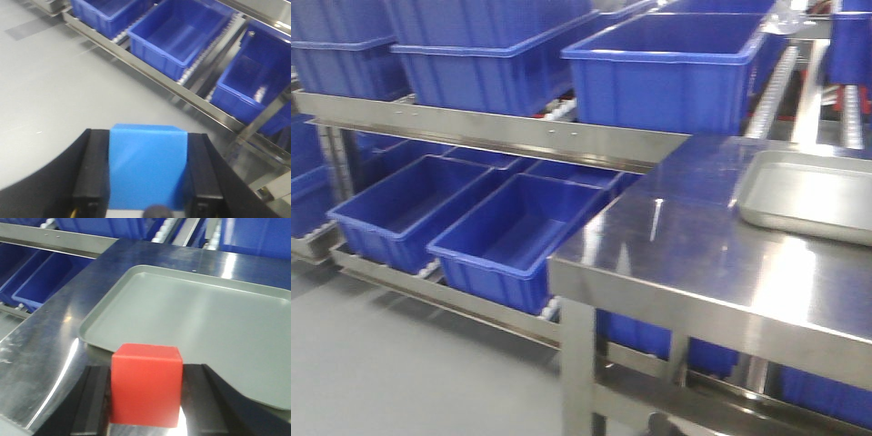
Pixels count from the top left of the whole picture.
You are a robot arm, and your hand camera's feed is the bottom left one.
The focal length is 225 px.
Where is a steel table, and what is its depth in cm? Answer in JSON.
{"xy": [55, 341], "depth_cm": 38.3}
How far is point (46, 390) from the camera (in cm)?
31.8
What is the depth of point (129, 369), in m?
0.10
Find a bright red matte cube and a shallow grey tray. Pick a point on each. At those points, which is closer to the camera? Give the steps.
Bright red matte cube: at (146, 384), depth ≈ 10.2 cm
Shallow grey tray: at (200, 318), depth ≈ 38.5 cm
Compare the depths: 10.2 < 38.5
Closer to the camera: bright red matte cube
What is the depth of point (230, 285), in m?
0.42
